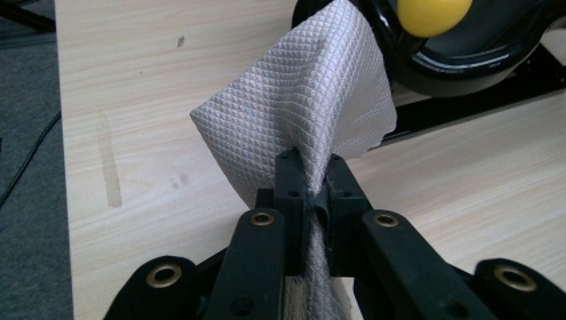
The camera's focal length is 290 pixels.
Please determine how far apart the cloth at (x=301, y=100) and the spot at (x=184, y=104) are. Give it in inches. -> Looks like 7.4 inches.
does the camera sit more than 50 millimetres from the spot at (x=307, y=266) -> yes
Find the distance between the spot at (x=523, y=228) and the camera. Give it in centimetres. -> About 23.3 centimetres from the camera.
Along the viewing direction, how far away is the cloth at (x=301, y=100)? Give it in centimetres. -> About 9.6 centimetres from the camera.
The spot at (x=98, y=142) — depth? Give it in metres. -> I'd say 0.234 metres.
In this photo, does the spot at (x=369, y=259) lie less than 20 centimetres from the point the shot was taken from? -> yes
